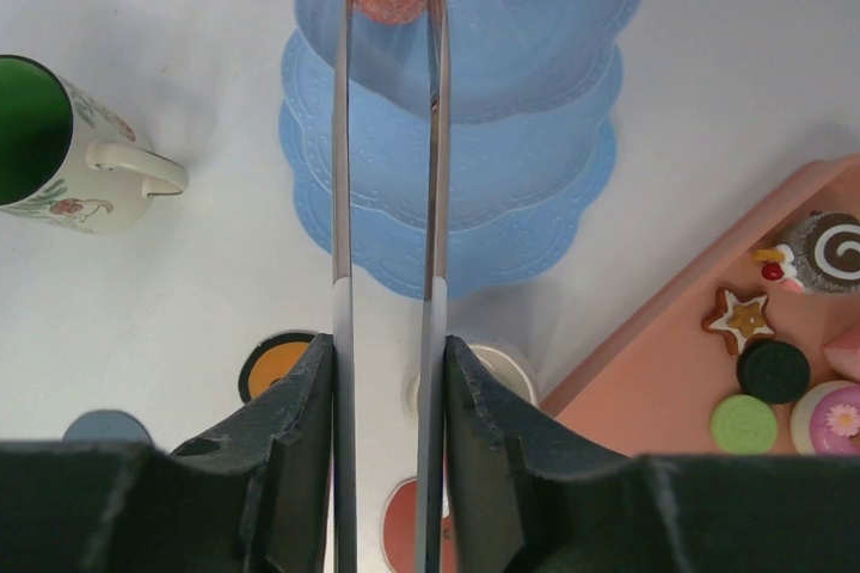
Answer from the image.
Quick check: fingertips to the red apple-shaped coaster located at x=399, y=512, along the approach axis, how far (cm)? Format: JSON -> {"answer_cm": 3.4}
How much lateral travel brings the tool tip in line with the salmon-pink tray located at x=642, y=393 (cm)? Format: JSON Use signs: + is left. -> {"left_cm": -18.6}
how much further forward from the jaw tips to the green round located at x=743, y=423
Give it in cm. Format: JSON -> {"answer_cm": 7.5}
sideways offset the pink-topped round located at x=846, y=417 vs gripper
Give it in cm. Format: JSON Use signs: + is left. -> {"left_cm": -30.3}
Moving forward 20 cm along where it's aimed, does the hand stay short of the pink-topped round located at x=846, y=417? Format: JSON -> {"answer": false}
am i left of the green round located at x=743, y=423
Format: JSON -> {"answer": true}
